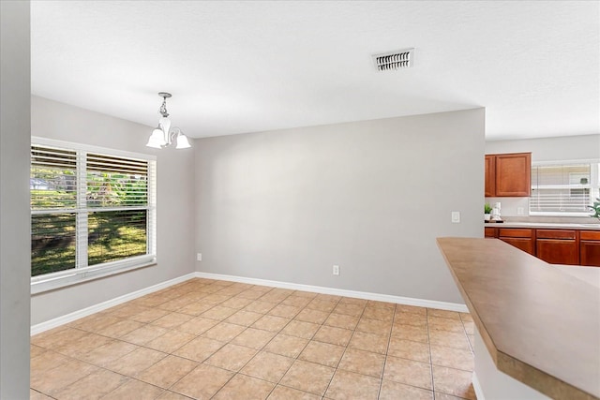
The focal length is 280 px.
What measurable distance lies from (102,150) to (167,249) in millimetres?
1653

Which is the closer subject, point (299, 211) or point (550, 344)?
point (550, 344)

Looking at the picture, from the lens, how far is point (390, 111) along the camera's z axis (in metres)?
3.42

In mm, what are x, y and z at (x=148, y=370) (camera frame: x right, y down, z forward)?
(-1185, 1336, 2230)

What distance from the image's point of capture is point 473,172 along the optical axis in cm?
331

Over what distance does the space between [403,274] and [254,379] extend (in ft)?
7.38

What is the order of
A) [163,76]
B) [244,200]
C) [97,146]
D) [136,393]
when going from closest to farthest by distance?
[136,393]
[163,76]
[97,146]
[244,200]

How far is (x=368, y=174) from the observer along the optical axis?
3.77 m

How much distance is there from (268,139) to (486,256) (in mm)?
3437

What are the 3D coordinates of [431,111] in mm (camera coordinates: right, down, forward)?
(1561, -1056, 3377)

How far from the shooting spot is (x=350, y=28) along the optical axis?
1.74 metres

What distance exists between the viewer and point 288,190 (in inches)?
166

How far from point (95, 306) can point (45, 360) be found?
102cm

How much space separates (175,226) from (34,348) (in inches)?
85.7

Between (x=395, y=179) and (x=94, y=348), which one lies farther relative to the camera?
(x=395, y=179)

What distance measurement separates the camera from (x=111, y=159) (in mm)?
3596

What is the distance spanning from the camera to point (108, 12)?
5.26ft

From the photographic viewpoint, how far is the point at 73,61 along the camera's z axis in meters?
2.15

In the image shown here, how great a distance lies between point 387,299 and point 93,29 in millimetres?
3851

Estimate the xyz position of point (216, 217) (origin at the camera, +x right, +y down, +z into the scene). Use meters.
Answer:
(-1.39, 0.29, 4.71)

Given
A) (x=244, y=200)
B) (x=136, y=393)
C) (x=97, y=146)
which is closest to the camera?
(x=136, y=393)

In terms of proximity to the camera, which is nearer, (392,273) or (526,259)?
(526,259)

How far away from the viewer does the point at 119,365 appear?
2.29 metres
